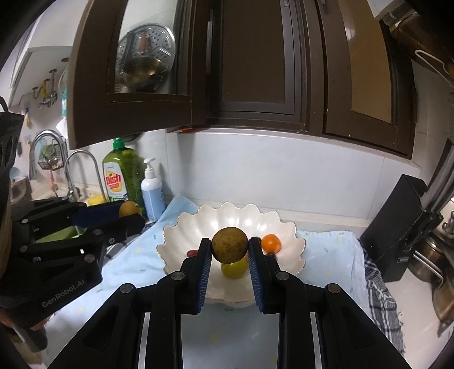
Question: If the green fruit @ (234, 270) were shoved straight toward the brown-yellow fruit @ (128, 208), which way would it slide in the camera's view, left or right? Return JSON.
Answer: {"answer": "left"}

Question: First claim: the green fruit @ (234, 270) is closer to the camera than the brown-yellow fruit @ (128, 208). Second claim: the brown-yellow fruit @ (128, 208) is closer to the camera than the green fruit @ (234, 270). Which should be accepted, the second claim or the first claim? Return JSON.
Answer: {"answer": "the second claim"}

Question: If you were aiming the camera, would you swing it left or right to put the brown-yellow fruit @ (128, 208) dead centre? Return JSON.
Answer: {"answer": "left"}

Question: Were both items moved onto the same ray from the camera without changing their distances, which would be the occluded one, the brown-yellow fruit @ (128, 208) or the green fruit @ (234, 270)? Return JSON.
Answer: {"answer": "the green fruit"}

